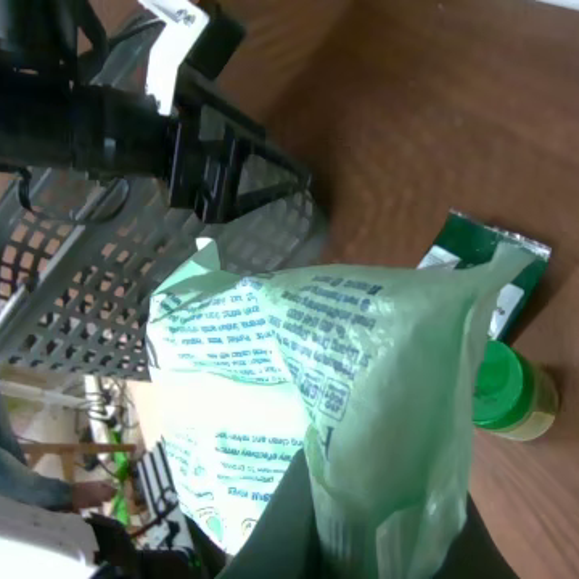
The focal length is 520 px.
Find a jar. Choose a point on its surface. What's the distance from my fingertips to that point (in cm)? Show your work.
Where the fingertips would meet: at (362, 479), depth ≈ 9.5 cm
Jar: at (517, 393), depth ≈ 37.5 cm
Ahead = object depth − fingertip depth = 37.5 − 9.5 = 28.0 cm
Right of the fingertips ≈ 11.0 cm
Down from the fingertips ≈ 4.1 cm
Straight-line distance = √(ahead² + right² + down²) = √(28.0² + 11.0² + 4.1²) = 30.4 cm
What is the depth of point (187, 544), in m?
0.60
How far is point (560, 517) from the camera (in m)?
0.40
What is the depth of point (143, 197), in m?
0.51
